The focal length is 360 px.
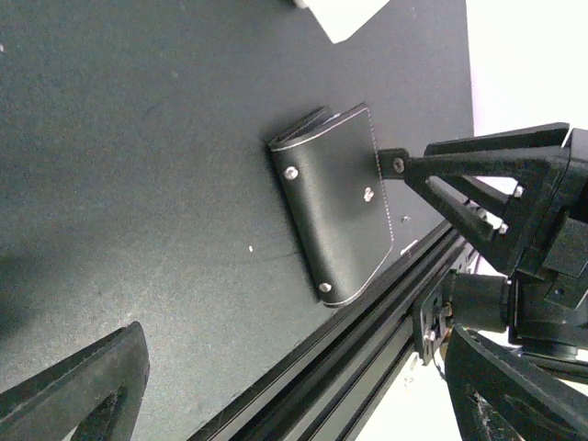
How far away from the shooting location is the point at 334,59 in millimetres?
238

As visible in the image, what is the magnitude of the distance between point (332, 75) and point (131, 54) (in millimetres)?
140

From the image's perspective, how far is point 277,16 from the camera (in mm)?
192

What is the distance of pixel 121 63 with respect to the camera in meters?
0.125

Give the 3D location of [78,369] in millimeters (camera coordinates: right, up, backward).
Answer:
(-41, -28, -67)

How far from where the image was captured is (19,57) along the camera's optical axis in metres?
0.102

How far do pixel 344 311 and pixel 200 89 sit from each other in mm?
176

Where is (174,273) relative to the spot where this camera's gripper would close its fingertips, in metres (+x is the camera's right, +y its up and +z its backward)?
(-0.048, 0.013, -0.047)

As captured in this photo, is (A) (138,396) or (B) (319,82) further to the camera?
(B) (319,82)

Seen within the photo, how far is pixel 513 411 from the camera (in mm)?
67

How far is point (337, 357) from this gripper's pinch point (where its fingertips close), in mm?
169

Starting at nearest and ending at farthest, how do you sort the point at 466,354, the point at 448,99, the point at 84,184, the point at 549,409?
the point at 549,409 → the point at 466,354 → the point at 84,184 → the point at 448,99

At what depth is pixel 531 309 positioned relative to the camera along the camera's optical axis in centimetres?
33.9

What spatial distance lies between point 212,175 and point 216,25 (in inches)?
2.63

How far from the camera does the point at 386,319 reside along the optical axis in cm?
30.0

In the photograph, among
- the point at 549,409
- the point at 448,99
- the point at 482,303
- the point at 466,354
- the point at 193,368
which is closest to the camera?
the point at 549,409

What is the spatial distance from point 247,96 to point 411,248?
0.793 ft

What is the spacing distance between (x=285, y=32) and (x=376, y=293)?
205 mm

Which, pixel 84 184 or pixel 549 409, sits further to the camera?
pixel 84 184

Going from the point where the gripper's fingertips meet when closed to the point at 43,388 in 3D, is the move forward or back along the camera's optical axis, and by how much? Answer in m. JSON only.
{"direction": "back", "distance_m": 0.035}

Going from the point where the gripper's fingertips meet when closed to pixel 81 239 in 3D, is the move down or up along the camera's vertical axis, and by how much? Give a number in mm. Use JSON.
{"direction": "up", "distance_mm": 28}

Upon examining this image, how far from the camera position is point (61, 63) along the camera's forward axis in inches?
4.34

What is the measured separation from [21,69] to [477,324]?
42.5 cm

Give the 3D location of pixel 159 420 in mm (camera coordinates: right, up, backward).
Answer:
(-52, -76, -137)

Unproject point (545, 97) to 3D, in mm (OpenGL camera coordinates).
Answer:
(402, 201, -571)

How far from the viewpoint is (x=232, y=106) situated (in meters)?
0.167

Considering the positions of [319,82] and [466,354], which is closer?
[466,354]
